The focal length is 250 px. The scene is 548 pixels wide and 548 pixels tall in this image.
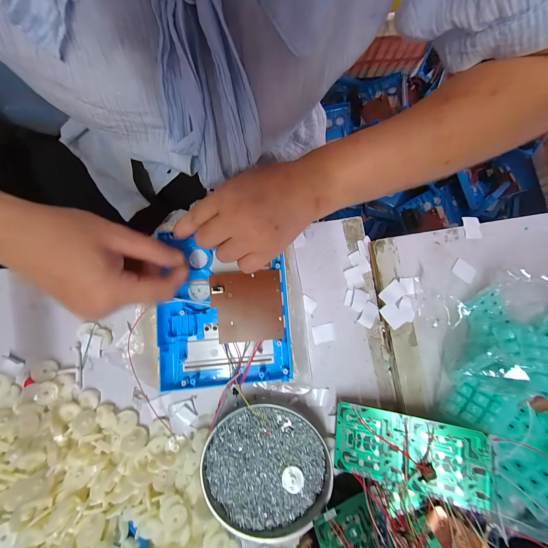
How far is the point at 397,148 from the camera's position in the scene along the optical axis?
21.0 centimetres

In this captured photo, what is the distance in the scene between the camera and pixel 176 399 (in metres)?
0.29

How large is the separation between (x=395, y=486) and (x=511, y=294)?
273 mm

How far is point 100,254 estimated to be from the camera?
17.6 cm

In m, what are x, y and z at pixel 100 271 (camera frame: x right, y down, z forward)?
(-0.122, -0.002, 0.173)

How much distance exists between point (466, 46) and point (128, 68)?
0.821 ft

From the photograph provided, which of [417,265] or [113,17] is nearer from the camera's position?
[113,17]

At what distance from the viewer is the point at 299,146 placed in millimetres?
344

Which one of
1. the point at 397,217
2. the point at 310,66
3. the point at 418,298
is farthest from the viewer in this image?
the point at 397,217

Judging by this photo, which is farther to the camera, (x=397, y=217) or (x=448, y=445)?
(x=397, y=217)

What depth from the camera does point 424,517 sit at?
9.89 inches

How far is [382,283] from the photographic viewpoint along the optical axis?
298 mm

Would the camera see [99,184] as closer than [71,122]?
No

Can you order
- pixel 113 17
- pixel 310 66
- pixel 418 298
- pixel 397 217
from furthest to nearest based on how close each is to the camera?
pixel 397 217 → pixel 418 298 → pixel 310 66 → pixel 113 17

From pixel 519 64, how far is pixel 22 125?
984 millimetres

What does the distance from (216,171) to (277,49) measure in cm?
10.8

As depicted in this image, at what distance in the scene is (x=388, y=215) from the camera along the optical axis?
0.74 m

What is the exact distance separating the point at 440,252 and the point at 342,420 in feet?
0.77

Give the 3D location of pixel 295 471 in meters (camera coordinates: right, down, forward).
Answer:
(0.024, 0.219, 0.274)

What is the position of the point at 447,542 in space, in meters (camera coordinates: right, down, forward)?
(0.160, 0.247, 0.227)

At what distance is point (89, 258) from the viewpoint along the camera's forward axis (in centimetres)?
17.2

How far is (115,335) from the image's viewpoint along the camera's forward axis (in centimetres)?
28.5

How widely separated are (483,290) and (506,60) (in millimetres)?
226
